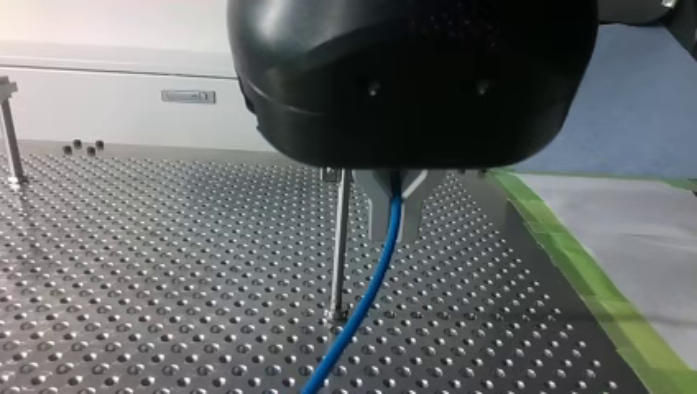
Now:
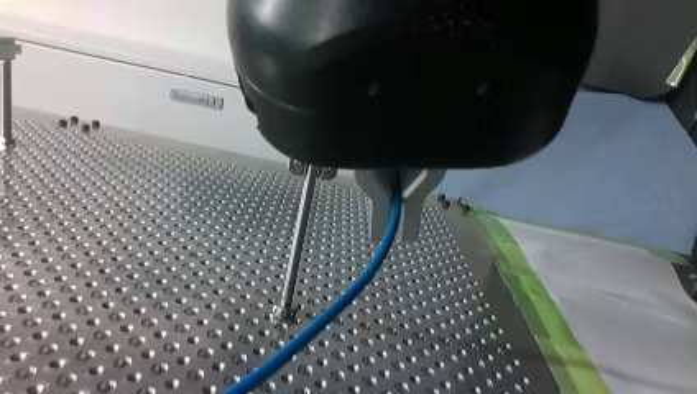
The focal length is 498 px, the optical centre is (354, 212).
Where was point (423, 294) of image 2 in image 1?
[463, 271]
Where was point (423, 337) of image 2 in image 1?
[474, 316]
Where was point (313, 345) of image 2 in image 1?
[372, 344]
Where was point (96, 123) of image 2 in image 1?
[100, 144]
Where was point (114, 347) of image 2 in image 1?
[184, 380]
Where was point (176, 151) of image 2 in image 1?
[186, 160]
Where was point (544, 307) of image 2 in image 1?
[583, 263]
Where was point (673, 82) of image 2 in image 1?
[669, 3]
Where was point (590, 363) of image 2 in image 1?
[639, 314]
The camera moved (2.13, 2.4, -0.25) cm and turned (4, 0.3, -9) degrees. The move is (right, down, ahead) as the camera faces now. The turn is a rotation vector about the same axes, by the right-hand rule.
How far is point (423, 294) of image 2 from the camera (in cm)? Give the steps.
In image 1: (463, 271)
Lens distortion: small
Without the rotation = (463, 271) rotated by (-4, -0.3, 9) degrees = (448, 323)
Shift in y = 323 − 294 = 29 px
Pixels from centre = 323 − 212 = 111 px
Depth = (focal length × move down − pixels from centre × move ahead) ÷ shift = (498 × 2.4 − 111 × (-0.25)) ÷ 29 = (1195.2 − (-27.75)) ÷ 29 = 1222.95 ÷ 29 = 42.2 cm
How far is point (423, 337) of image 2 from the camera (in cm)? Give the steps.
In image 1: (474, 316)
Lens distortion: small
Without the rotation = (474, 316) rotated by (-4, -0.3, 9) degrees = (453, 370)
Shift in y = 370 − 337 = 33 px
Pixels from centre = 370 − 212 = 158 px
Depth = (focal length × move down − pixels from centre × move ahead) ÷ shift = (498 × 2.4 − 158 × (-0.25)) ÷ 33 = (1195.2 − (-39.5)) ÷ 33 = 1234.7 ÷ 33 = 37.4 cm
